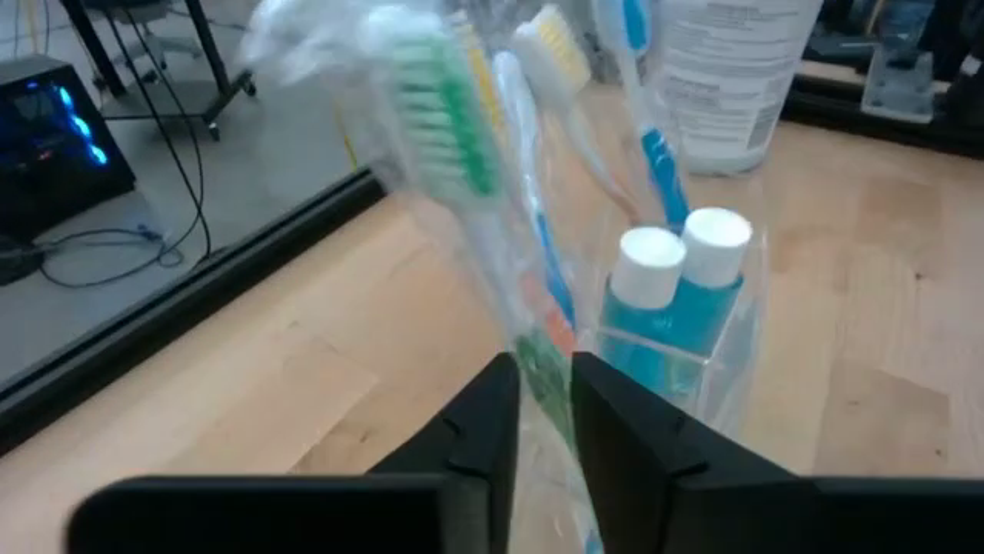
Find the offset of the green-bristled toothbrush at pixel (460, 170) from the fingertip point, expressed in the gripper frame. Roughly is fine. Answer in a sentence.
You'd move 0.02 m left, 0.04 m up and 0.01 m forward.

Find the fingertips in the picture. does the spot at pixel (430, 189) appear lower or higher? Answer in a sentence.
In the picture, the spot at pixel (430, 189) appears higher than the fingertips.

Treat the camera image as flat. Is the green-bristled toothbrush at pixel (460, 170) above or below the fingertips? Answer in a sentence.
The green-bristled toothbrush at pixel (460, 170) appears above the fingertips in the camera image.

